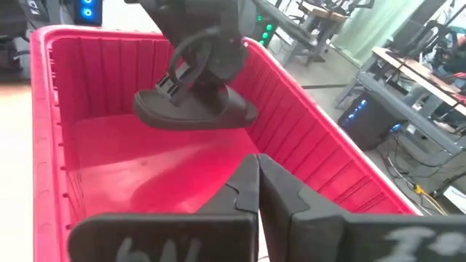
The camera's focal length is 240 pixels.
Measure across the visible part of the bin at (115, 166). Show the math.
Real span ≈ 44.9 cm
Edges: (34, 144), (348, 138)
Span in the image = √((348 − 34)² + (144 − 138)²) = 314 px
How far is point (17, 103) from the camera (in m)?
0.491
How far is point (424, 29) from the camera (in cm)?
272.9
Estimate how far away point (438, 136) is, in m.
2.421
